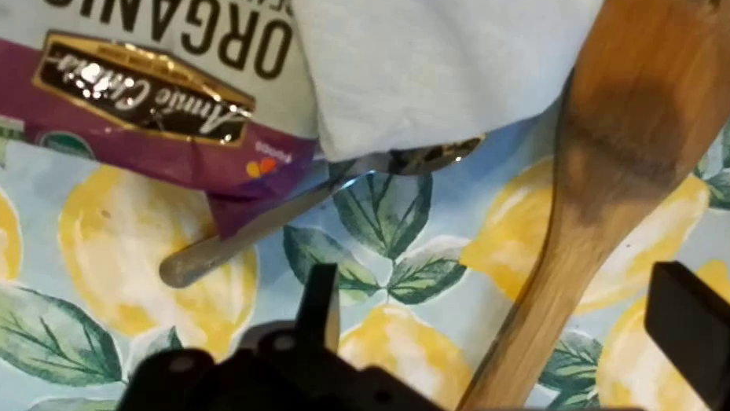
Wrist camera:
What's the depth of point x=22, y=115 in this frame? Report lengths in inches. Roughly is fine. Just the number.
5
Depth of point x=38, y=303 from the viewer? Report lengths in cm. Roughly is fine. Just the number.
21
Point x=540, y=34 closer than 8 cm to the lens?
no
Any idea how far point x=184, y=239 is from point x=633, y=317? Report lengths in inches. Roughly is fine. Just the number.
7
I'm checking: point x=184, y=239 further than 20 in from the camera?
no
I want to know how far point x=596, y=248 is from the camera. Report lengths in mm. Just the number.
208
